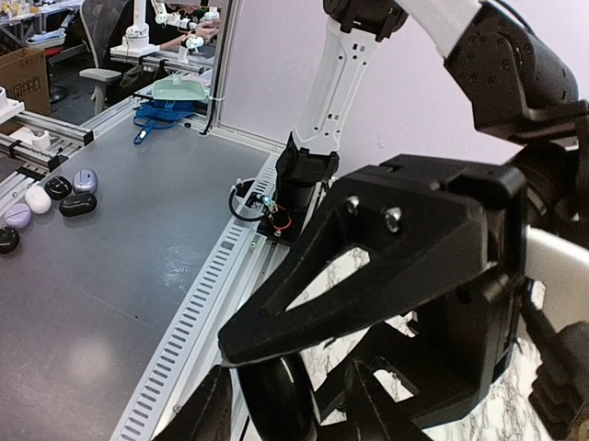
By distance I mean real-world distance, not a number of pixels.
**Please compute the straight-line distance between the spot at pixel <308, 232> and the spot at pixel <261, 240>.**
About 15.9 inches.

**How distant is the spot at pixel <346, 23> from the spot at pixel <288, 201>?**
About 12.1 inches.

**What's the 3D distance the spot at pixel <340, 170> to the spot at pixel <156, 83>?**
About 21.3 inches.

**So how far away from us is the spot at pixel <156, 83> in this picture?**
About 29.7 inches.

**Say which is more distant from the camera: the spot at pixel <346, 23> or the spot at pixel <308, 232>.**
The spot at pixel <346, 23>.

